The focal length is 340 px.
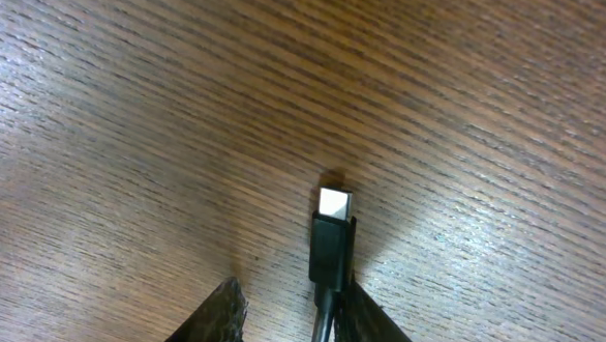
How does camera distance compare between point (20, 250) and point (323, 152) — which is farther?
point (20, 250)

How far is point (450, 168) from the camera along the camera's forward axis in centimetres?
7.6

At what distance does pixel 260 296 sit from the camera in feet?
0.33

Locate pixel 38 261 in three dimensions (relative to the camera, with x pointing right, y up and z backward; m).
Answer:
(-0.084, -0.029, -0.103)

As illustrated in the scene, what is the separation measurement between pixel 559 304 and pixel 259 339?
87 millimetres

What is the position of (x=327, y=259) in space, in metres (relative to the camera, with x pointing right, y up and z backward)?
(0.006, -0.022, -0.082)

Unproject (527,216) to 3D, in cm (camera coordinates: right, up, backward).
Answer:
(5.3, -1.1, -8.0)

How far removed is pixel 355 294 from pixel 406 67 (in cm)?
5.3

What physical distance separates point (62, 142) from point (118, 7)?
0.126 feet

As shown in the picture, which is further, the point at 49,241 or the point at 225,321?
the point at 49,241

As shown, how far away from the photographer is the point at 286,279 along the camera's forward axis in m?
0.10

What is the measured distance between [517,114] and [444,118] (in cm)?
1.4

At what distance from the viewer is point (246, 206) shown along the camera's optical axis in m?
0.09

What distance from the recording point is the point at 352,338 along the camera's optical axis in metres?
0.08

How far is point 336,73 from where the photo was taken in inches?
2.73

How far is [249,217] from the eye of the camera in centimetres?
8.7

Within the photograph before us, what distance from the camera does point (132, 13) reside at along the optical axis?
67 mm

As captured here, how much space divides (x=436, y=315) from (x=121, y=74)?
0.10 m

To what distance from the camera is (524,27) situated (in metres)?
0.06

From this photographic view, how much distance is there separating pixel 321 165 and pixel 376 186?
0.046ft
